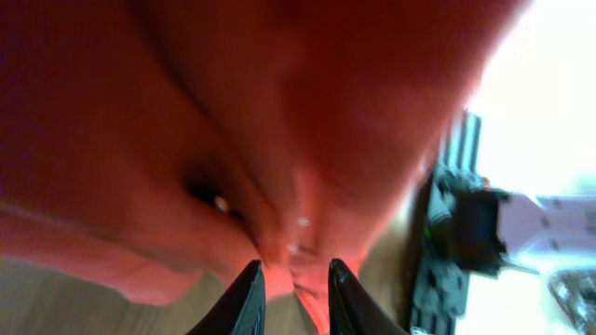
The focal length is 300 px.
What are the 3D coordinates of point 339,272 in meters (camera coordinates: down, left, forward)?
(0.029, -0.011, 0.083)

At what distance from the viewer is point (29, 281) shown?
41.0 cm

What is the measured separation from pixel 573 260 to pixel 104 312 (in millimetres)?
514

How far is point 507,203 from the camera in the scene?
0.271 m

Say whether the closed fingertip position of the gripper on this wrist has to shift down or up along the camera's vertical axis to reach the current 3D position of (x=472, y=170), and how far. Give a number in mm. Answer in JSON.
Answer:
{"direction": "up", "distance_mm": 30}

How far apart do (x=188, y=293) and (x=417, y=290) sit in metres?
0.306

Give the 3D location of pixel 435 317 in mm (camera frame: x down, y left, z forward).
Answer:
(195, -178, 390)

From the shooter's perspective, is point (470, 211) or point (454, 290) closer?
point (470, 211)

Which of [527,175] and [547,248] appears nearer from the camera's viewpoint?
[547,248]

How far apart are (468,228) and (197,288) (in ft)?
1.130

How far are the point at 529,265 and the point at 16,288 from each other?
609 mm

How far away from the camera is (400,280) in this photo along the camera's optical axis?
42.2cm

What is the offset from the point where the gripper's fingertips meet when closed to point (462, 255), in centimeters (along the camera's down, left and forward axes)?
(5.4, -16.6, 20.7)

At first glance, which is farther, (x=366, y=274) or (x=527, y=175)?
(x=527, y=175)

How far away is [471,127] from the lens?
46.3 cm

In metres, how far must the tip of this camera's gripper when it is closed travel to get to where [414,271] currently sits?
0.372

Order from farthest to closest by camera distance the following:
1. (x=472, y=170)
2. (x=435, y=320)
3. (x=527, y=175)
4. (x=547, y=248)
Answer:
(x=527, y=175), (x=472, y=170), (x=435, y=320), (x=547, y=248)

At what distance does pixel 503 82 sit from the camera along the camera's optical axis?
533 mm

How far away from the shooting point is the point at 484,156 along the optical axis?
1.577 feet

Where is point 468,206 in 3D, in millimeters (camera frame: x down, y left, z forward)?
(39, -173, 305)

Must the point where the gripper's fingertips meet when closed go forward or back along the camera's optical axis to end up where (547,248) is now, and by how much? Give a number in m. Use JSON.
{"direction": "forward", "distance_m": 0.137}

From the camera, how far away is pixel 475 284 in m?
0.437

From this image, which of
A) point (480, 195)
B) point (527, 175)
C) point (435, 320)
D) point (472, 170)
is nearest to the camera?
point (480, 195)

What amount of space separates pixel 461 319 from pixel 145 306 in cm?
41.8

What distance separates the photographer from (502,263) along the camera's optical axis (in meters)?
0.273

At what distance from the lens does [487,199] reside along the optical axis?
28.9cm
